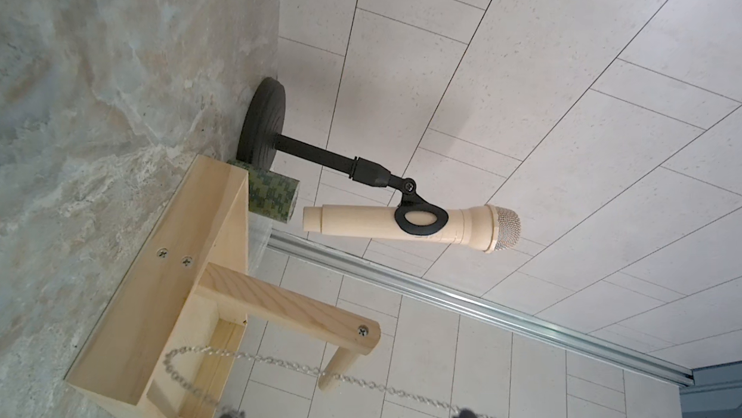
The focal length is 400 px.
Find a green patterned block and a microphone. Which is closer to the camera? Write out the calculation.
Green patterned block: at (270, 187), depth: about 34.5 cm
Microphone: at (485, 227), depth: about 41.2 cm
Compare the depths: 34.5 < 41.2
Closer: green patterned block
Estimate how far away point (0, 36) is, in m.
0.110
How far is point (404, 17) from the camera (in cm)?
40.9
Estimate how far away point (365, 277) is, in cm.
82.6
